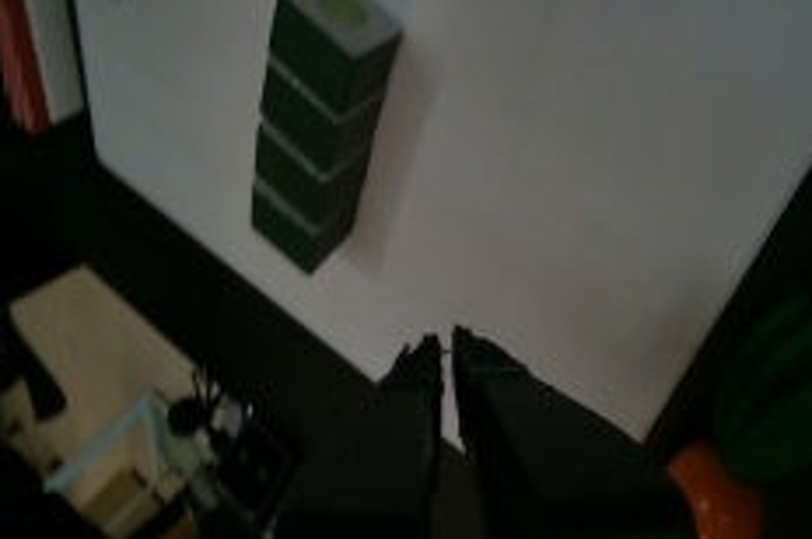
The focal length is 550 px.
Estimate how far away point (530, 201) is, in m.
0.221
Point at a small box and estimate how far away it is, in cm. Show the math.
Location: (320, 197)
Edges: (257, 166), (359, 187)
Size in pixels = √((359 − 257)² + (187 − 166)²) = 104 px
Actual size ≈ 4.7 cm
Depth = focal length × actual size ÷ size in pixels = 550 × 4.7 ÷ 104 = 24.9 cm
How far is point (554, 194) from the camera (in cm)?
21.4
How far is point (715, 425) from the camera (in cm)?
20.2
